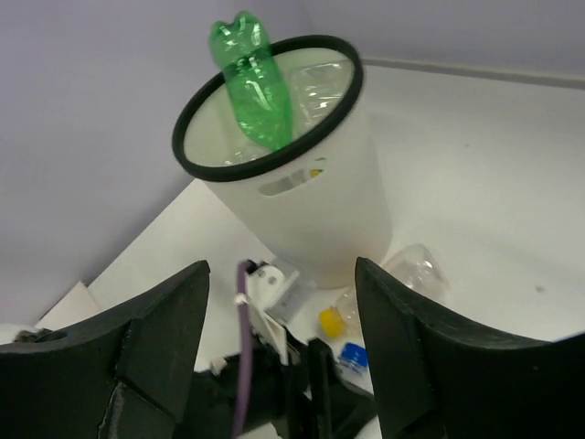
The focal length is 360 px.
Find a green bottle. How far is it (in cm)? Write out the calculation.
Pixel: (239, 43)
Opposite edges: (228, 92), (280, 73)
Apparent span = √((280 - 228)² + (92 - 73)²) = 55 px
Real span ≈ 5.6 cm
Distance = focal length × real span / apparent span = 360 × 5.6 / 55 = 36.7 cm
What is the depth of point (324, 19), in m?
0.79
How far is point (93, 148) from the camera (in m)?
0.61
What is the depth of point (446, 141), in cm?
54.3
